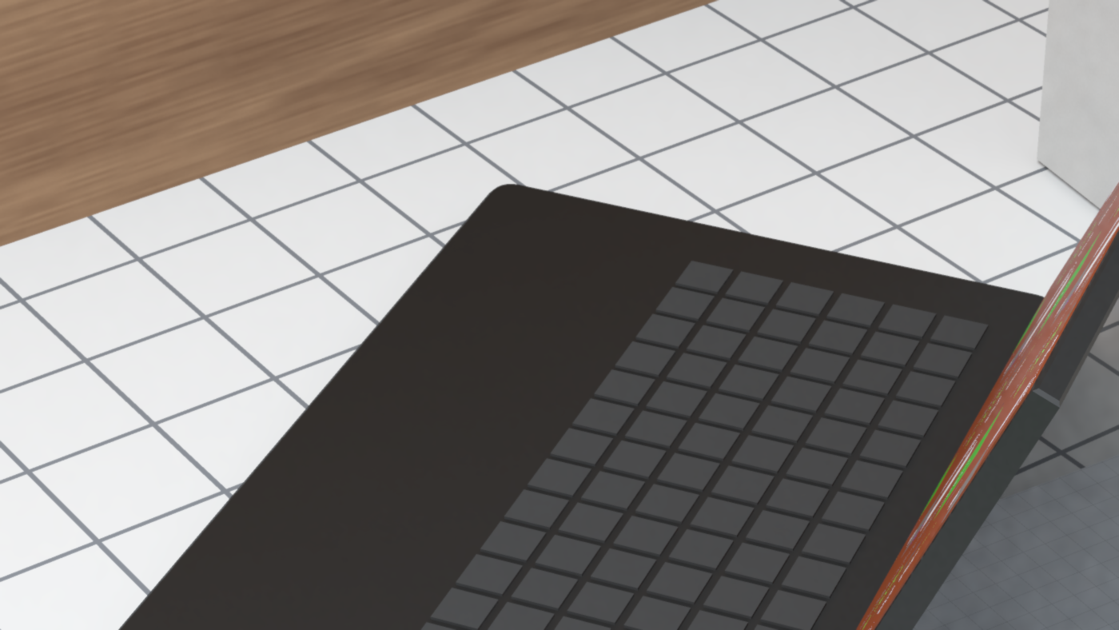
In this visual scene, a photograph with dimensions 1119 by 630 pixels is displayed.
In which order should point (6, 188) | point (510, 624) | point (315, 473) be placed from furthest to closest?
1. point (6, 188)
2. point (315, 473)
3. point (510, 624)

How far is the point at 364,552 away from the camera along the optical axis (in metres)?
1.123

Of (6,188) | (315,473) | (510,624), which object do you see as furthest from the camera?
(6,188)

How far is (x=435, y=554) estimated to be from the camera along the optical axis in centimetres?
112.1

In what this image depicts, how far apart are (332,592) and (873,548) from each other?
0.173m

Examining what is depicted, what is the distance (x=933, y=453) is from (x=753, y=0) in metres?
0.351

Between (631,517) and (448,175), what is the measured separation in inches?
9.92

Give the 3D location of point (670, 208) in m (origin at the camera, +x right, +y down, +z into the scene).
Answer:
(0.042, -0.040, 1.327)

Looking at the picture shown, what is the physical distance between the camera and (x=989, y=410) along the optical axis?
107.9 centimetres

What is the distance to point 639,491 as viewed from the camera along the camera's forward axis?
1149 mm

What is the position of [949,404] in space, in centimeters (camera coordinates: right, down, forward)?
(13.2, 3.0, 119.0)

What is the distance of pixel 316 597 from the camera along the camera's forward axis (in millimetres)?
1103

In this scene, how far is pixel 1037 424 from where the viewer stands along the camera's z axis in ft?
2.895

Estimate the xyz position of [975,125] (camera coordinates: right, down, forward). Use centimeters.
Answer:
(16.3, -7.4, 137.7)

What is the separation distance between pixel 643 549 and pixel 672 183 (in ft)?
0.834

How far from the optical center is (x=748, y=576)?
1.109m

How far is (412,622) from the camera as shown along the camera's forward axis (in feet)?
3.582

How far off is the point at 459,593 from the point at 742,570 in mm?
90

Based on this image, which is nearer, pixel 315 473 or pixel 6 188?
pixel 315 473

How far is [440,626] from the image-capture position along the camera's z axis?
1089 mm

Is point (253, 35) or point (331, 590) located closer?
point (331, 590)

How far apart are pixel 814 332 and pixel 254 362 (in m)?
0.197
